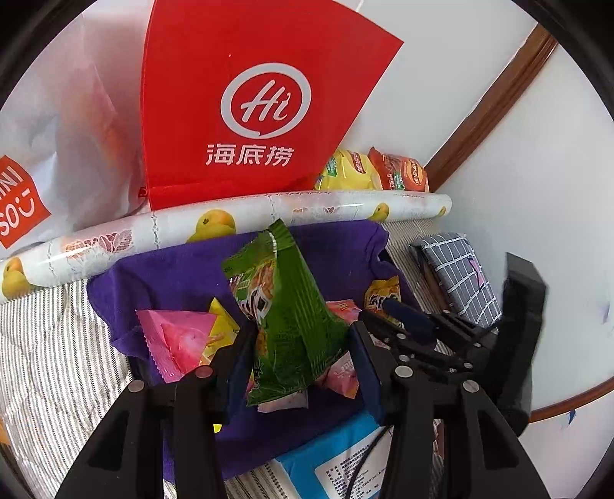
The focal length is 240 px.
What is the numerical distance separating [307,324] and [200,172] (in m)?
0.215

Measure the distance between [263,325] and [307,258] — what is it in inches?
8.37

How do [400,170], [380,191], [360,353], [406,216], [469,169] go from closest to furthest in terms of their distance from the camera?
1. [360,353]
2. [380,191]
3. [406,216]
4. [400,170]
5. [469,169]

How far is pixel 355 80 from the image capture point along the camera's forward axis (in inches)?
6.97

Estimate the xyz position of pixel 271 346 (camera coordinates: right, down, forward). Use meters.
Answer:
(-0.012, 0.030, 0.087)

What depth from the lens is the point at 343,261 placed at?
314mm

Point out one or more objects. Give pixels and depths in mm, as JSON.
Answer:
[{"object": "green snack packet", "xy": [284, 307], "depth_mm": 81}]

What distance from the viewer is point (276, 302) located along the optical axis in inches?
3.17

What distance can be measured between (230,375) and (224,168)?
0.222 metres

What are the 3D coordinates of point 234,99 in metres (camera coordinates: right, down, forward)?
(-0.059, -0.145, 0.160)

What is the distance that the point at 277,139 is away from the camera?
22.1cm

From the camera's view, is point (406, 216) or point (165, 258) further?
point (406, 216)

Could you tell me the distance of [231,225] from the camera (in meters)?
0.227

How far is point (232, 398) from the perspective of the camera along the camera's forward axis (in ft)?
0.228

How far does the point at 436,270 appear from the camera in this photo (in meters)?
0.356

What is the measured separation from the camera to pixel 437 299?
368mm

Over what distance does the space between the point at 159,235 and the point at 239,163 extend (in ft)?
0.373

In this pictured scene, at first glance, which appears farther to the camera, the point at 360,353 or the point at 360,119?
the point at 360,119
